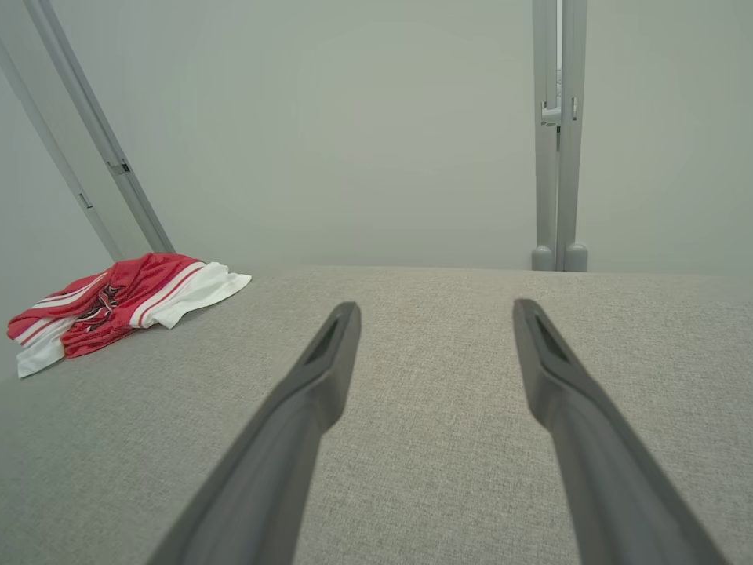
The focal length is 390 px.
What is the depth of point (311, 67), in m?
0.668
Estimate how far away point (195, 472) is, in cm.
26.1
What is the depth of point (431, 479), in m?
0.226
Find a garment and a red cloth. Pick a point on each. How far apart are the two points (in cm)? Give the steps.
Garment: at (149, 289), depth ≈ 45.3 cm
Red cloth: at (103, 297), depth ≈ 43.6 cm
Offset in the image plane ≈ 4.4 cm
Depth offset = 45.3 - 43.6 = 1.7 cm
Total distance = √(offset in the image plane² + depth offset²) = √(4.4² + 1.7²) = 4.7 cm
